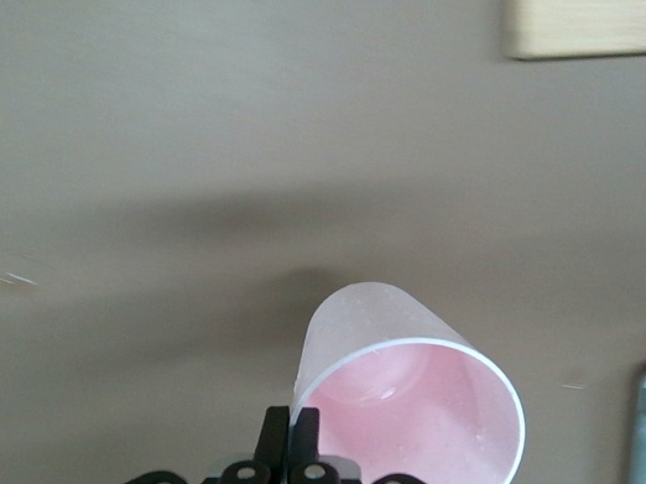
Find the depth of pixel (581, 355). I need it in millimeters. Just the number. 391
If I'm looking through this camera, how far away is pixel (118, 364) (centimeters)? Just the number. 31.9
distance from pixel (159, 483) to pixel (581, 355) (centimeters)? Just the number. 38.0
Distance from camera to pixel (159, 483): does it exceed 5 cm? yes
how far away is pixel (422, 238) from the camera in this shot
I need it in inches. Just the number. 13.4
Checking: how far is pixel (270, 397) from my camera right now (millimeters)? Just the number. 346
